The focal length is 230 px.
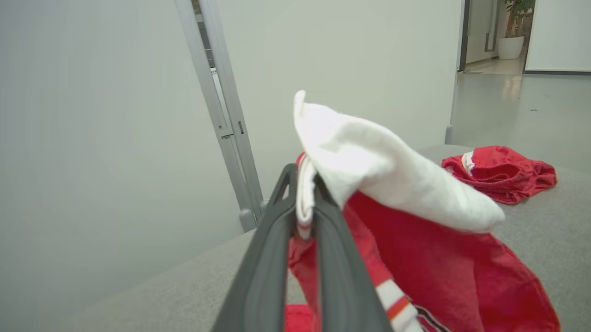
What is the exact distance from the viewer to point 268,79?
600mm

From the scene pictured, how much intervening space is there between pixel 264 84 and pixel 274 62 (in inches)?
2.51

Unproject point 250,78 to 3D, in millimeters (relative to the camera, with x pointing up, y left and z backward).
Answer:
(208, 115, -578)

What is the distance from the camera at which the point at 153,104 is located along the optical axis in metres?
0.494

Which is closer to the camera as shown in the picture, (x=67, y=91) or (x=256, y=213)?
(x=67, y=91)

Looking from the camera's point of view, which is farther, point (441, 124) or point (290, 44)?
point (441, 124)

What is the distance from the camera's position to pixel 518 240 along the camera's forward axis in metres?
0.286

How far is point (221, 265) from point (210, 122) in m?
0.357

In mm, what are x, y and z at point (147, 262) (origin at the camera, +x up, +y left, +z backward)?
(-277, 393, -585)

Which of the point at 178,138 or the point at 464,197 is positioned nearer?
the point at 464,197

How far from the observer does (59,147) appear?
1.433ft

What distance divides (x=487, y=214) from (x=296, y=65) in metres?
0.596

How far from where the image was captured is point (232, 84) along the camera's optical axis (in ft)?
1.846

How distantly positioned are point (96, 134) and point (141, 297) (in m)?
0.359

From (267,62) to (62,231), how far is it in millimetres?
620

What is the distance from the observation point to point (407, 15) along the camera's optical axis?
754mm

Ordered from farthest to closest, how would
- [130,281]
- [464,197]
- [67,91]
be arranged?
[130,281] → [67,91] → [464,197]

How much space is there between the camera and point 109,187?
1.635ft

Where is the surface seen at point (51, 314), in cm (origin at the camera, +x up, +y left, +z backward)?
(-38.0, 59.5, -49.9)

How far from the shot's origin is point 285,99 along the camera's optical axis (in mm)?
637

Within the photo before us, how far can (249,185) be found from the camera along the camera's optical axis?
2.178 feet

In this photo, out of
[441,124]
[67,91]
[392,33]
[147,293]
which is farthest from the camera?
[441,124]

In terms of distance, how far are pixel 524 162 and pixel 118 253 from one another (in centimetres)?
86.9
